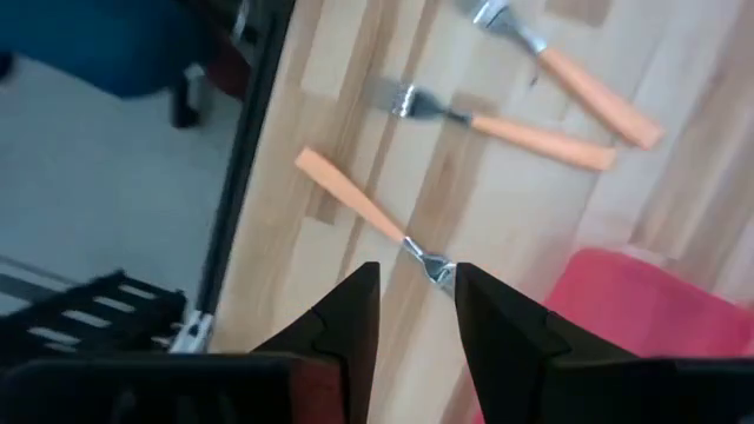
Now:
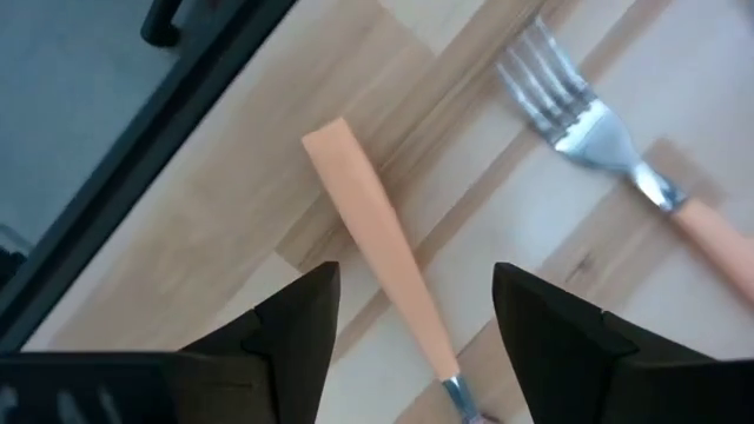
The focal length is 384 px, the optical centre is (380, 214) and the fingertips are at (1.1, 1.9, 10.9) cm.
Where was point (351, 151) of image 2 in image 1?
[315, 158]
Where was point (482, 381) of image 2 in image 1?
[424, 237]
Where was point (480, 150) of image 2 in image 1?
[374, 132]
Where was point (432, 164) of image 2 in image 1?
[356, 147]
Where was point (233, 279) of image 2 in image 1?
[292, 236]
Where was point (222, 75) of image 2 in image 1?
[252, 146]
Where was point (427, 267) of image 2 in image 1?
[374, 195]
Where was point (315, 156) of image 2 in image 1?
[303, 168]
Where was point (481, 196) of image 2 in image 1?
[384, 152]
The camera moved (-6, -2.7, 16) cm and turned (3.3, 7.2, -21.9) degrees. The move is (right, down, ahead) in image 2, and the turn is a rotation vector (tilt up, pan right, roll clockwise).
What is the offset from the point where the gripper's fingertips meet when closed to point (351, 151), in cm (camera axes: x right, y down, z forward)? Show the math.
Match in image 1: (315, 158)
Lens distortion: small
With the camera's turn undone = (315, 158) rotated by (-3.3, -7.2, 21.9) degrees = (288, 149)
Shift in x = 288 - 351 = -63 px
Pixels from centre = 288 - 380 = -92 px
Depth = (focal length * move right - pixels from centre * move ahead) / shift = (384 * (-6) - (-92) * 16) / (-63) = (-2304 - (-1472)) / (-63) = -832 / (-63) = 13.2 cm
Right of the camera = (x - centre x) * depth / focal length = (351 - 380) * 13.2 / 384 = -1.0 cm
Down from the camera = (y - centre y) * depth / focal length = (151 - 214) * 13.2 / 384 = -2.2 cm
From the fingertips = (right, down, depth) - fingertips = (-1.0, -2.2, 13.2) - (1.1, 1.9, 10.9) = (-2.1, -4.1, 2.3) cm
If I closed now, would that point be between the fingertips? no
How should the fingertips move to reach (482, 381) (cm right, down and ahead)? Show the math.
Match in image 1: (424, 237)
Lens distortion: small
With the camera's turn undone = (424, 237) rotated by (-3.3, -7.2, 21.9) degrees = (361, 264)
Shift in x = 361 - 482 = -121 px
Pixels from centre = 361 - 380 = -19 px
Depth = (focal length * move right - pixels from centre * move ahead) / shift = (384 * (-6) - (-19) * 16) / (-121) = (-2304 - (-304)) / (-121) = -2000 / (-121) = 16.5 cm
Right of the camera = (x - centre x) * depth / focal length = (482 - 380) * 16.5 / 384 = 4.4 cm
Down from the camera = (y - centre y) * depth / focal length = (381 - 214) * 16.5 / 384 = 7.2 cm
From the fingertips = (right, down, depth) - fingertips = (4.4, 7.2, 16.5) - (1.1, 1.9, 10.9) = (3.3, 5.3, 5.6) cm
If I closed now, would that point be between the fingertips? no
